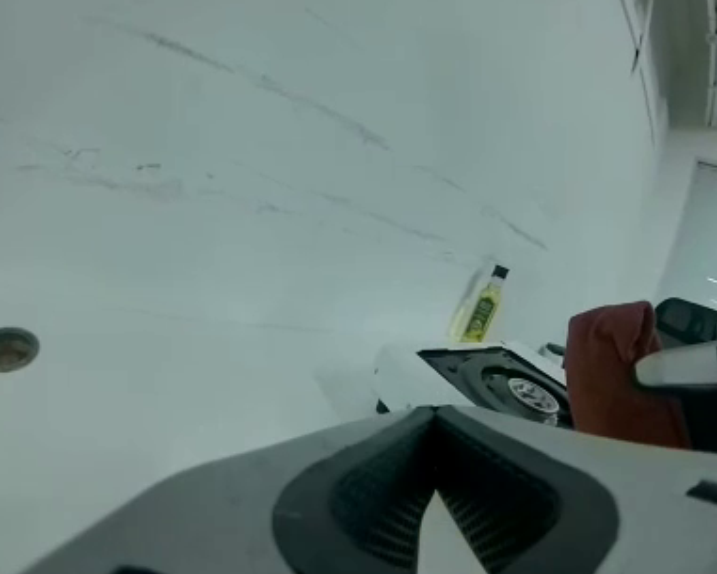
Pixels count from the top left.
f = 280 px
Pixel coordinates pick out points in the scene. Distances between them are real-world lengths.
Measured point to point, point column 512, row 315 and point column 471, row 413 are 0.84 m apart.
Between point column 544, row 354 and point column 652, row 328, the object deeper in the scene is point column 544, row 354.
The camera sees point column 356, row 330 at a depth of 0.52 m.
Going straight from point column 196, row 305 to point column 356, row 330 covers 0.26 m.
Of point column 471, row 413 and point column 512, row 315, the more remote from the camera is point column 512, row 315.
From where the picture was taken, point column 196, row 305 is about 0.38 m away.
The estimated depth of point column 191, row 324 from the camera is 0.37 m.
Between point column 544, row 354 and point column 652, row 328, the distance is 1.21 m.
